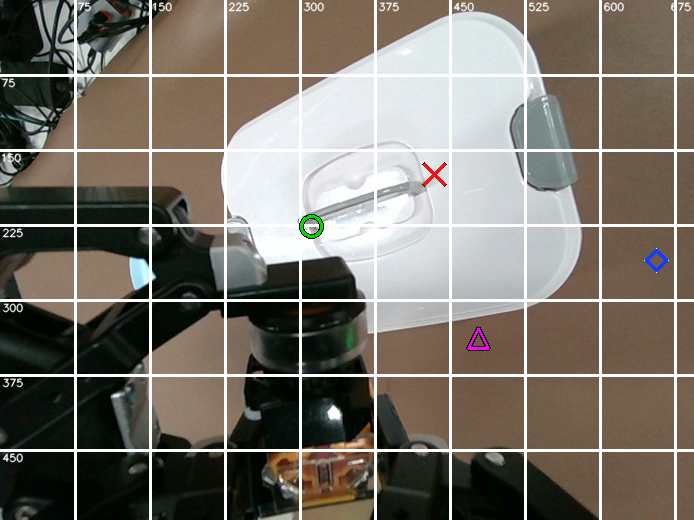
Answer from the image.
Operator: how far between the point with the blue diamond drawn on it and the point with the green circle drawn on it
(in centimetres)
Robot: 35 centimeters
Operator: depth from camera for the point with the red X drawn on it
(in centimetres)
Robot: 35 centimeters
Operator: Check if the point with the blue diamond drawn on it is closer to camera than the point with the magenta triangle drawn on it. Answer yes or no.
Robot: yes
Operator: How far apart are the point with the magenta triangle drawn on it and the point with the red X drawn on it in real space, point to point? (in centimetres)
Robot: 25 centimeters
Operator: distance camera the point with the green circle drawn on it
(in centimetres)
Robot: 43 centimeters
